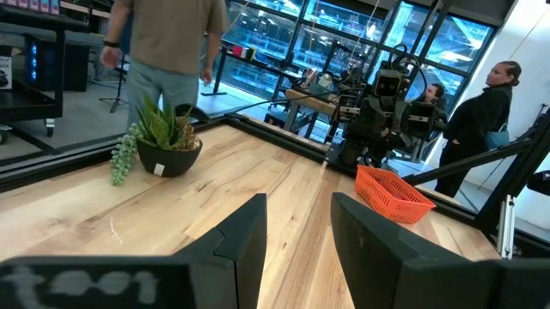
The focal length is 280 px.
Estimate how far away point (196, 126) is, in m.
0.674
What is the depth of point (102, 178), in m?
0.392
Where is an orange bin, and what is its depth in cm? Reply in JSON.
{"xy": [394, 198], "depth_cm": 53.0}
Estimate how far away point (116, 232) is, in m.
0.312
